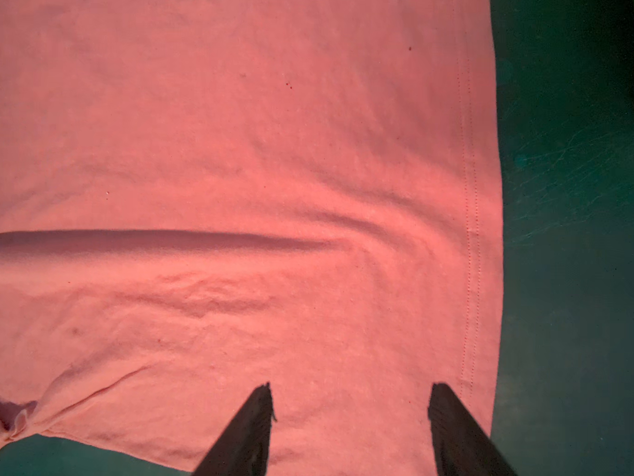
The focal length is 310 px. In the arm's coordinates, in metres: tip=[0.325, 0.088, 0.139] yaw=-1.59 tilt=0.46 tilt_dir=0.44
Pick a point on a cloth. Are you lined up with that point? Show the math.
Cloth: at (200, 183)
Going straight down, the gripper lands at: (377, 299)
Gap right in the picture ~ -0.134 m
Gap up in the picture ~ 0.077 m
Picture right, in the arm's axes = (cos(yaw), sin(yaw)) = (cos(-1.59), sin(-1.59)) = (-0.019, -1.000)
Picture up, in the arm's axes = (-sin(yaw), cos(yaw)) = (1.000, -0.019)
Move = gap right * picture right + gap up * picture up = -0.134 * (-0.019, -1.000) + 0.077 * (1.000, -0.019) = (0.080, 0.133) m
New position = tip + move = (0.325, 0.088) + (0.080, 0.133) = (0.405, 0.221) m
Length of the move = sqrt(0.080**2 + 0.133**2) = 0.155 m
Lined up (within 0.02 m)? 0.155 >= 0.02, so no
